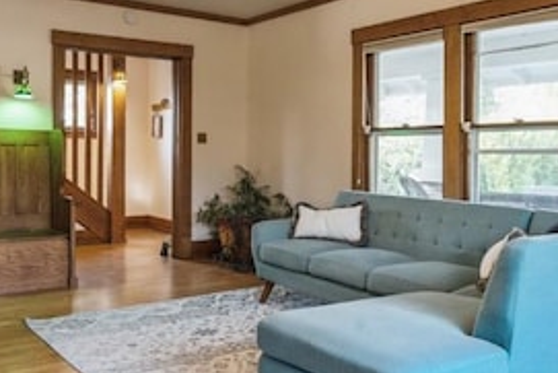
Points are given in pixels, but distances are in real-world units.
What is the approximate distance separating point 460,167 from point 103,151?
16.6 feet

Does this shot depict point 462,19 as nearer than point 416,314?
No

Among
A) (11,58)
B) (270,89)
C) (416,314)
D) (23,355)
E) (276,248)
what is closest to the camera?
(416,314)

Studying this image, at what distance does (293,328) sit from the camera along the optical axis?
2.37m

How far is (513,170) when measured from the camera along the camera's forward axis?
449 centimetres

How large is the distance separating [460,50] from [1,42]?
3877 mm

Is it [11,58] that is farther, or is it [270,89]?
[270,89]

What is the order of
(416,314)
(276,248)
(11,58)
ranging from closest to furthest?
(416,314) < (276,248) < (11,58)

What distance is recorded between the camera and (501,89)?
4560mm

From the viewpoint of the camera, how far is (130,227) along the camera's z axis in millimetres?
9119

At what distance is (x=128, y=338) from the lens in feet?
12.3

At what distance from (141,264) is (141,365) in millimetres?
3072

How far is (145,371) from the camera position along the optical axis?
3196 millimetres

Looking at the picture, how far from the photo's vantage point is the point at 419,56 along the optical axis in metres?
5.20

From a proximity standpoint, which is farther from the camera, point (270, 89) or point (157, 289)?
point (270, 89)

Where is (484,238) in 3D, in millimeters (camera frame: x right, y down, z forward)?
(1270, 316, 3838)

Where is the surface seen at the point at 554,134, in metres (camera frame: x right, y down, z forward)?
(1.87, -0.35, 4.21)

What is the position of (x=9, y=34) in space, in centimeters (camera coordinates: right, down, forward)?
(-238, -134, 542)

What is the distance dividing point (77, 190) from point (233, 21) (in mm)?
3034

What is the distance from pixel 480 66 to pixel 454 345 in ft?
10.0

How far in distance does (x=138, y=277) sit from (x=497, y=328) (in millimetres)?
3956

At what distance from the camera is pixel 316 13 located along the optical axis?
599cm

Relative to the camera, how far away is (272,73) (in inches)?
259
